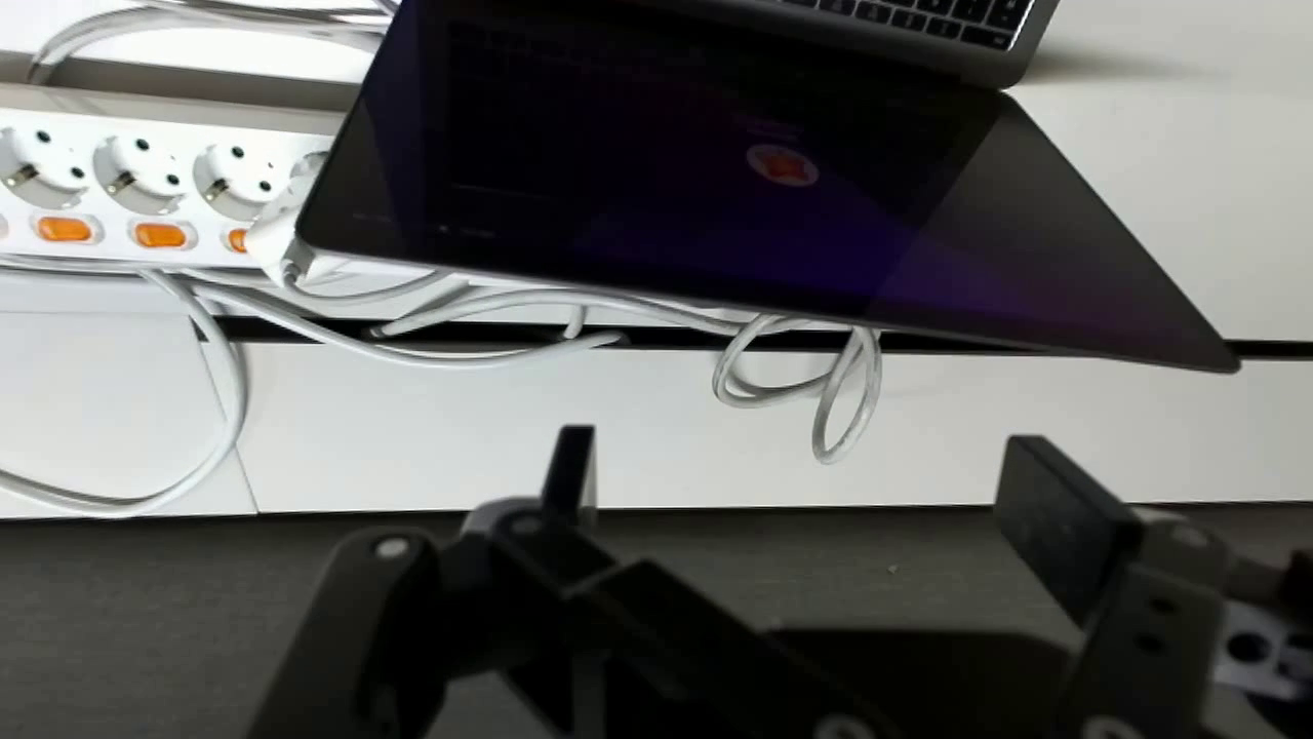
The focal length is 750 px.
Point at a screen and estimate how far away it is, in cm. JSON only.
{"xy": [657, 184], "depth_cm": 25.3}
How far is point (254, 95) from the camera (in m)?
0.37
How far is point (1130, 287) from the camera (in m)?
0.27
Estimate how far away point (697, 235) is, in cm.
23.6
